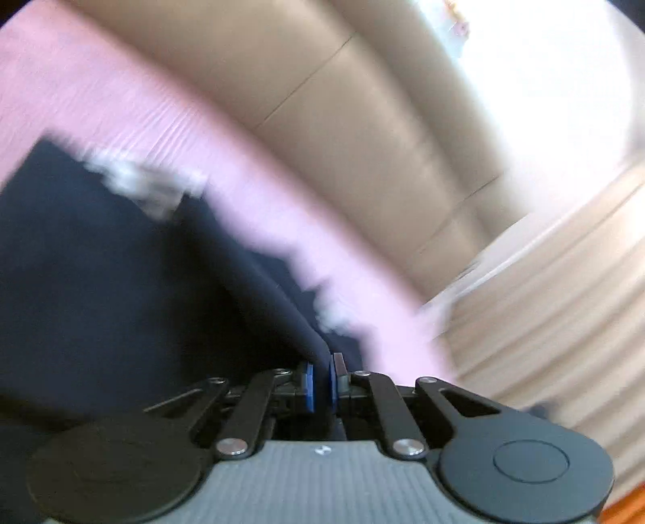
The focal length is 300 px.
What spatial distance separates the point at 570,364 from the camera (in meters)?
0.975

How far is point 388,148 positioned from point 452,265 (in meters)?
0.571

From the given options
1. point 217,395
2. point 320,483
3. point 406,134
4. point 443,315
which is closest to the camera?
point 320,483

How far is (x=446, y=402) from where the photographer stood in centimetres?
8.1

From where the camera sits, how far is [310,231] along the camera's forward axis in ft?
1.929

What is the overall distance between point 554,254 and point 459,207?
2.699ft

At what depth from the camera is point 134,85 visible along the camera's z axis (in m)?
0.317

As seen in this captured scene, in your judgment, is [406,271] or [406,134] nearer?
[406,134]

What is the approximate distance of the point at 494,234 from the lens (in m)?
1.035

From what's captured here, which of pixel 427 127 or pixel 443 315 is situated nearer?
pixel 427 127

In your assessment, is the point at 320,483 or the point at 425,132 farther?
the point at 425,132

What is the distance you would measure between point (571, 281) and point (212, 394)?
63.84 inches

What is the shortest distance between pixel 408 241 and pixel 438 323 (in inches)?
31.81

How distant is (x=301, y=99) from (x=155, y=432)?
0.618 meters

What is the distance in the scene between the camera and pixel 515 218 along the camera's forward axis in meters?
1.002

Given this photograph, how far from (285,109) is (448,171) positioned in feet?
1.792

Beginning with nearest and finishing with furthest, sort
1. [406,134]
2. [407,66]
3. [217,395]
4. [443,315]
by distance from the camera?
[217,395] → [407,66] → [406,134] → [443,315]

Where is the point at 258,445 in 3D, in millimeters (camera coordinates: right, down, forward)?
(-15, 37, 63)

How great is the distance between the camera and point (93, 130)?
21.6cm

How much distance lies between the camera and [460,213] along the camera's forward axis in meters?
0.949

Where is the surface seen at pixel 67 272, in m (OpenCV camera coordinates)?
(-0.164, -0.010, 0.144)

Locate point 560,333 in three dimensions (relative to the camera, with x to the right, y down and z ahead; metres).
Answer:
(1.096, 0.209, 1.069)

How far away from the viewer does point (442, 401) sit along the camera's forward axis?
0.081 meters
